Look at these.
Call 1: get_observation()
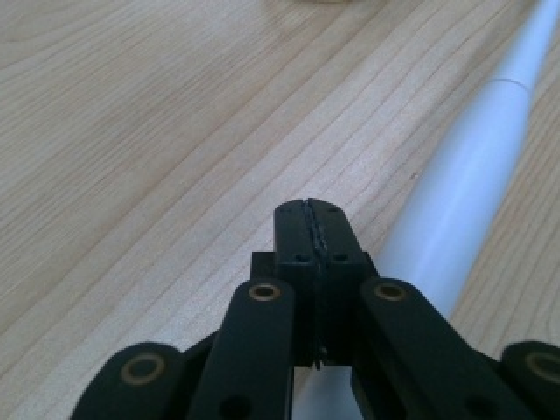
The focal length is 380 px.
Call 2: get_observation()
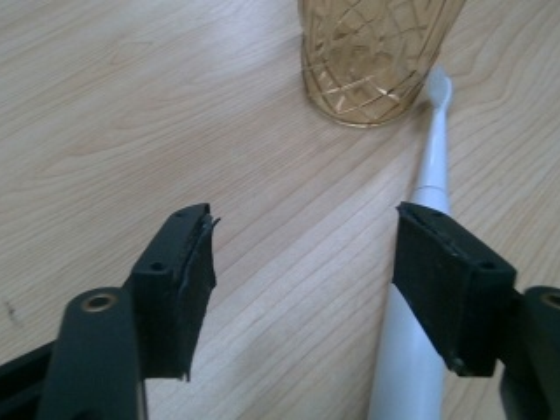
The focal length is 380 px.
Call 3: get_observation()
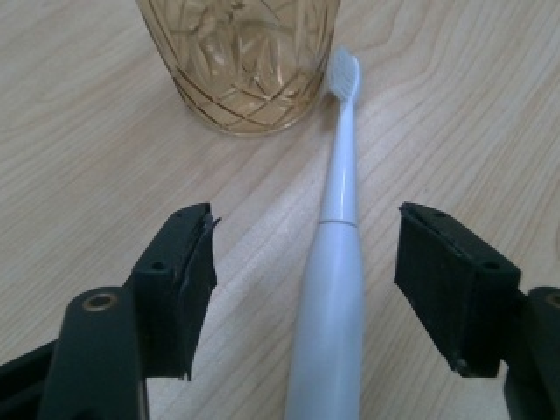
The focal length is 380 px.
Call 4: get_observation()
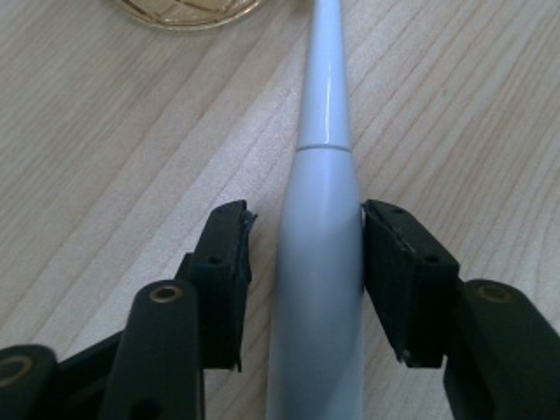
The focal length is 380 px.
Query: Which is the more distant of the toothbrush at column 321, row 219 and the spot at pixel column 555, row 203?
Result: The spot at pixel column 555, row 203.
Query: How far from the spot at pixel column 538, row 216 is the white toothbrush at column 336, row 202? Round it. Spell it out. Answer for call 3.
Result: Nine centimetres.
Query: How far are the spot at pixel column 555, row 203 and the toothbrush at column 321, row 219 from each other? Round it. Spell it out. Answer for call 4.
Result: Eight centimetres.
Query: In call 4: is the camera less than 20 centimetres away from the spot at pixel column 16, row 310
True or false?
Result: True.
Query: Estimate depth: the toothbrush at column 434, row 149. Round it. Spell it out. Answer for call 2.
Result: Twenty centimetres.
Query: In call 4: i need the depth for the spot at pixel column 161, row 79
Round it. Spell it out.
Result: Twelve centimetres.
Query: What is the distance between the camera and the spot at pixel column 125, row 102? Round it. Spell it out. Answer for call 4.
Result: Twelve centimetres.
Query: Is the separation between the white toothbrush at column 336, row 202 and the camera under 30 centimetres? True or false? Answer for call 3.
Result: True.
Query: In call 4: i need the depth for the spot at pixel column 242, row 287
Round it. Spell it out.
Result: Eight centimetres.
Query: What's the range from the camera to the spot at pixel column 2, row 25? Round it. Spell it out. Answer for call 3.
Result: Twenty centimetres.
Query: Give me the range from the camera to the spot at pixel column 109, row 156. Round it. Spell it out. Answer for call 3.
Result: Seventeen centimetres.
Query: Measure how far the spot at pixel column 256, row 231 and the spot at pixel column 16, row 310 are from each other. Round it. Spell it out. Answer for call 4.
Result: Eight centimetres.
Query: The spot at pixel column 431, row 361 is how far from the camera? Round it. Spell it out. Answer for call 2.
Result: Fourteen centimetres.
